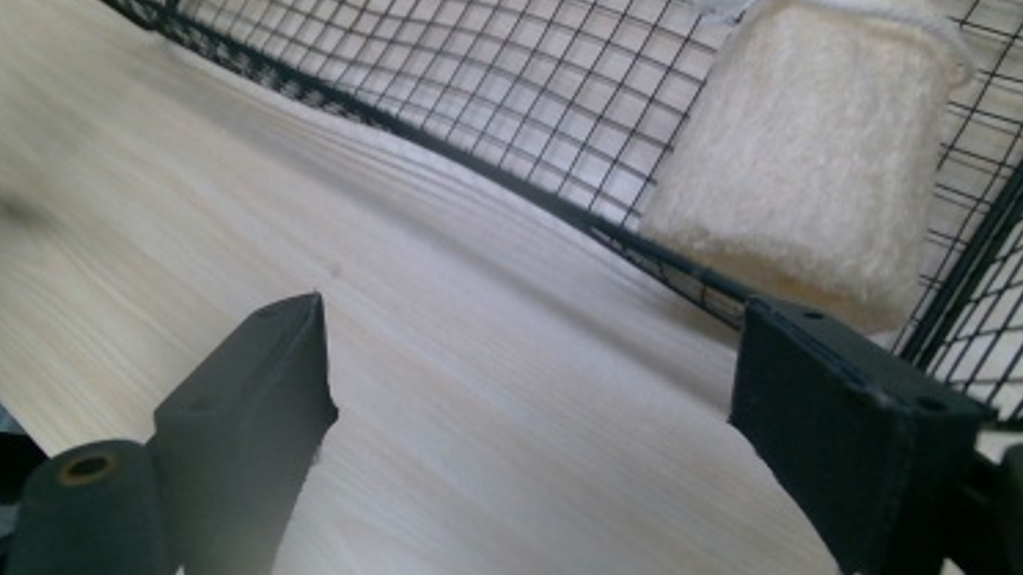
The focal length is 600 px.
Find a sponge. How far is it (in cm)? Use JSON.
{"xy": [793, 199], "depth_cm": 13.2}
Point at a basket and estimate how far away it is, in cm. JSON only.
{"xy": [529, 67], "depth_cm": 23.5}
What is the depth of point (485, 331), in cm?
22.1
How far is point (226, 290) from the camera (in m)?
0.27
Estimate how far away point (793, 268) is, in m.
0.13
